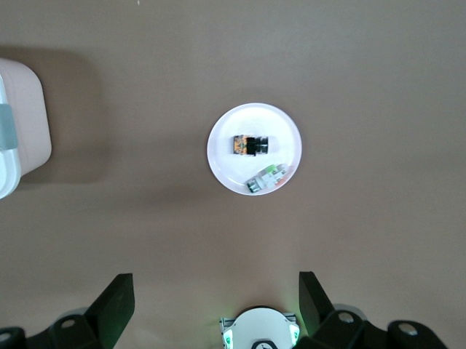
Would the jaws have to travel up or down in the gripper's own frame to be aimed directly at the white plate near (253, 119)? up
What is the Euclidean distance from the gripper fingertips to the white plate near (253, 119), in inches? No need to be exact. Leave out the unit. 17
